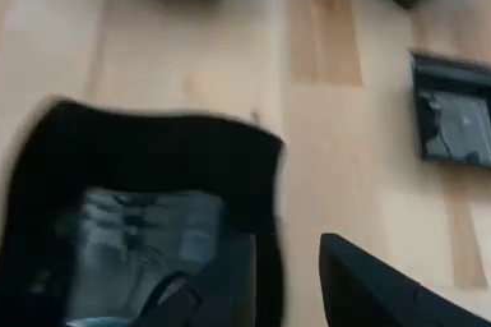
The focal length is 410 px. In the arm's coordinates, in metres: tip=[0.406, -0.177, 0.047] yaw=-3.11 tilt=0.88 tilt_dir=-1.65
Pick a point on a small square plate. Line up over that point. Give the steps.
Small square plate: at (473, 127)
Where the gripper would land: (263, 302)
Offset right in the picture ≈ 0.106 m
Offset up in the picture ≈ 0.088 m
Picture right, in the arm's axes = (cos(yaw), sin(yaw)) = (cos(-3.11), sin(-3.11)) = (-1.000, -0.032)
Picture up, in the arm's axes = (-sin(yaw), cos(yaw)) = (0.032, -1.000)
Move = offset right × picture right + offset up × picture up = 0.106 × (-1.000, -0.032) + 0.088 × (0.032, -1.000) = (-0.103, -0.091) m
Goal = tip + move = (0.406, -0.177) + (-0.103, -0.091) = (0.303, -0.268) m
Distance to move = √((-0.103)² + (-0.091)²) = 0.137 m
Lined up already (within 0.02 m)? 0.137 ≥ 0.02, so no
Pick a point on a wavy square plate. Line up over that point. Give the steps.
Wavy square plate: at (142, 224)
Where the gripper would land: (263, 302)
Offset right in the picture ≈ -0.047 m
Offset up in the picture ≈ 0.028 m
Picture right, in the arm's axes = (cos(yaw), sin(yaw)) = (cos(-3.11), sin(-3.11)) = (-1.000, -0.032)
Picture up, in the arm's axes = (-sin(yaw), cos(yaw)) = (0.032, -1.000)
Move = offset right × picture right + offset up × picture up = -0.047 × (-1.000, -0.032) + 0.028 × (0.032, -1.000) = (0.048, -0.026) m
Goal = tip + move = (0.406, -0.177) + (0.048, -0.026) = (0.454, -0.203) m
Distance to move = √(0.048² + (-0.026)²) = 0.055 m
Lined up already (within 0.02 m)? 0.055 ≥ 0.02, so no
